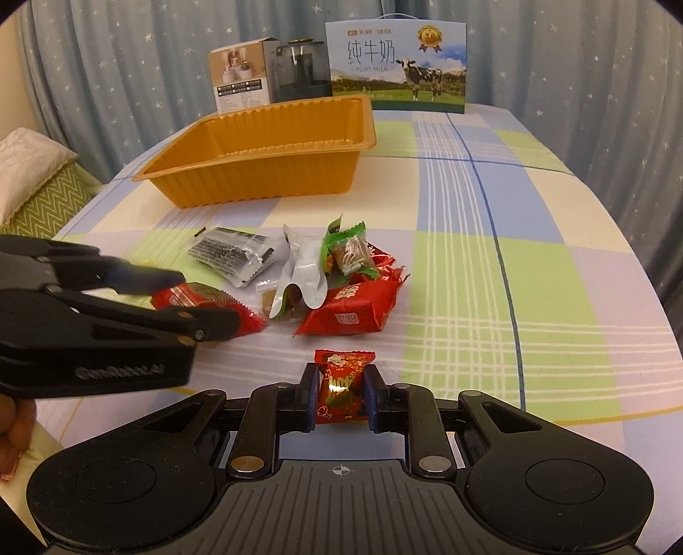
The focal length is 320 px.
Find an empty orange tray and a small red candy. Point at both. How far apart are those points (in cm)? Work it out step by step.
Empty orange tray: pixel (273, 171), depth ≈ 29.5 cm
Small red candy: pixel (340, 384), depth ≈ 12.9 cm
Gap in the image plane ≈ 17.3 cm
Depth gap = 29.5 - 12.9 = 16.6 cm
Total distance = √(gap in the image plane² + depth gap²) = √(17.3² + 16.6²) = 24.0 cm
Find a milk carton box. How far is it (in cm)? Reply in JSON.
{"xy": [397, 68], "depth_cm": 50.1}
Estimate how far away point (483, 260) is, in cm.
23.7
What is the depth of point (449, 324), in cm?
19.7
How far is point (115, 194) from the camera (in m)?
0.427
